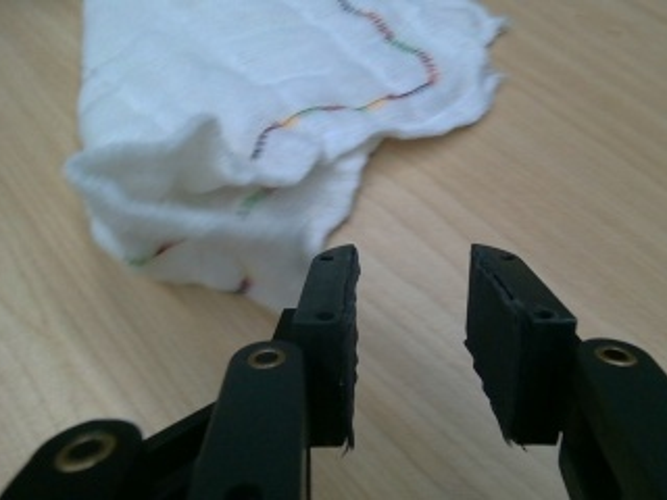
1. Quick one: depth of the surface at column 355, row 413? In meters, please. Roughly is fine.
0.14 m.
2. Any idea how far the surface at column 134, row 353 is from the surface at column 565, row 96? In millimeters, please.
216 mm.
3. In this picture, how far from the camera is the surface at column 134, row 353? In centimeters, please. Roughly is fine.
15 cm.
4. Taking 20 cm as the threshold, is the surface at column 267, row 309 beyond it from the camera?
No.
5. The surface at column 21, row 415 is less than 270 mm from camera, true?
Yes.
